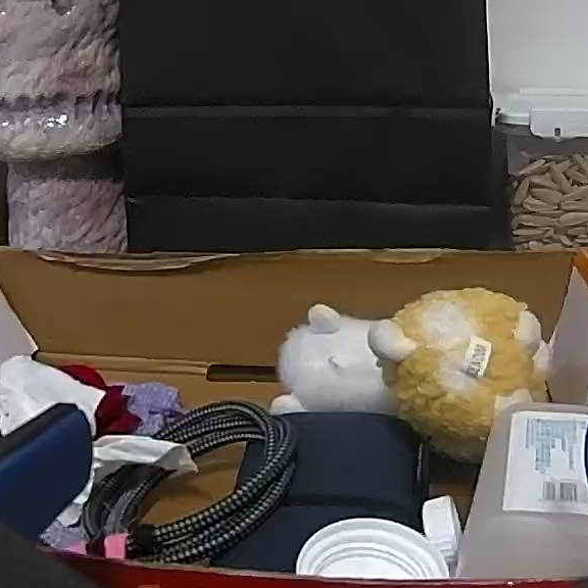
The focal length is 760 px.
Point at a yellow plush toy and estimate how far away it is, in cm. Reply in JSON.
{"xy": [468, 353], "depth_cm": 25.0}
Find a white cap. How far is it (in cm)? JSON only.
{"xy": [353, 547], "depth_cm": 20.0}
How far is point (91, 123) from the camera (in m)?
0.539
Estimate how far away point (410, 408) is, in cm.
26.4
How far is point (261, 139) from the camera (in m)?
0.511
